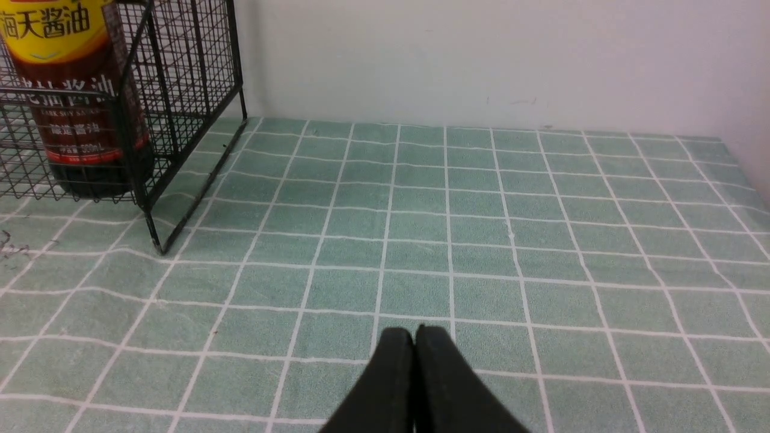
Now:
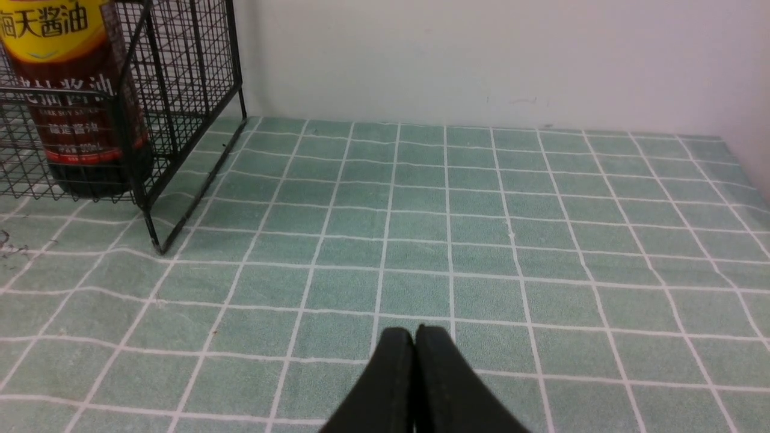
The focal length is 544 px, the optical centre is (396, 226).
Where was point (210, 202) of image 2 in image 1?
[211, 203]
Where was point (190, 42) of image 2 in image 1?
[191, 43]
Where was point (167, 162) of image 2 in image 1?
[168, 163]
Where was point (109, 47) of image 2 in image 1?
[111, 48]
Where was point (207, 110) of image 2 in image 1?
[208, 111]
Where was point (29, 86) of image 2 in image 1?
[31, 87]
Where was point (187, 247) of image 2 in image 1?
[188, 247]
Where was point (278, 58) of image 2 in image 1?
[279, 58]
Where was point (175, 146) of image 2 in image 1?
[176, 146]
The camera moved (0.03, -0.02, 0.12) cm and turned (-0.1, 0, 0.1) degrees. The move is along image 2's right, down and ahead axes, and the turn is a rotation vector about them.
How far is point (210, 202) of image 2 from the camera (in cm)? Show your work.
In image 1: (211, 203)
Lens distortion: small
Without the rotation = (211, 203) rotated by (0.1, 0, -0.1) degrees = (211, 202)
Disparity in x = 211 − 210 = 1 px, too small to triangulate
Depth by eye ≈ 44.1 cm
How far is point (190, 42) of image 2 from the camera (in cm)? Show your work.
In image 1: (191, 43)
Lens distortion: small
Without the rotation = (191, 43) rotated by (0.1, 0, -0.1) degrees = (191, 42)
Disparity in x = 191 − 190 = 1 px, too small to triangulate
Depth by eye ≈ 48.0 cm
